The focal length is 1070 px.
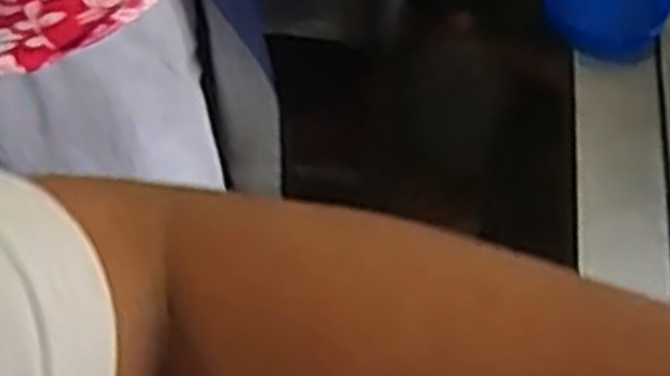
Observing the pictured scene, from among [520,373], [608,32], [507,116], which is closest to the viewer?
[520,373]

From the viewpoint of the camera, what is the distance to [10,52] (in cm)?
82.3

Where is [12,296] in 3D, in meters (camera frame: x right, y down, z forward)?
(-0.077, 0.026, 0.261)

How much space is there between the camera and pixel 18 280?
0.264 m

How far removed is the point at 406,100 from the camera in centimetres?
131.2

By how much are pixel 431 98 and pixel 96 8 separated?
0.572 meters

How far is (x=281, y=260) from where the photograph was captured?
297mm

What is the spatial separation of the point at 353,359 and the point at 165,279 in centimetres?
5.7

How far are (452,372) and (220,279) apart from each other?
69 mm

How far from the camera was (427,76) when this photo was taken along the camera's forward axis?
4.281 feet

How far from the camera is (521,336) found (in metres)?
0.294

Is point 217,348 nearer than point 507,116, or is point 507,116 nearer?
point 217,348

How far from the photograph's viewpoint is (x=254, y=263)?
0.297 meters

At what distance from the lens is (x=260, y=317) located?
297 millimetres

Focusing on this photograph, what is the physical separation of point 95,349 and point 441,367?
9.1 cm

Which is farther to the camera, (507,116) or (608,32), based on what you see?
(507,116)

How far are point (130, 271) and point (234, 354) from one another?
3.7 cm

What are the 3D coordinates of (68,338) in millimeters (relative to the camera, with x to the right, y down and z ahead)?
(-65, 37, 266)

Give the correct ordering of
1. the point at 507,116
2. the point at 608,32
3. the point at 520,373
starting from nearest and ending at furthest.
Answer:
the point at 520,373 < the point at 608,32 < the point at 507,116

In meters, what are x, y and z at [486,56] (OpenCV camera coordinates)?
(0.193, -0.167, 1.348)

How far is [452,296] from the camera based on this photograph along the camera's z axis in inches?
11.86

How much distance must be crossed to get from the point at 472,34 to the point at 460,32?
2.2cm

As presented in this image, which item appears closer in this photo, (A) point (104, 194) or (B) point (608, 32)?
(A) point (104, 194)
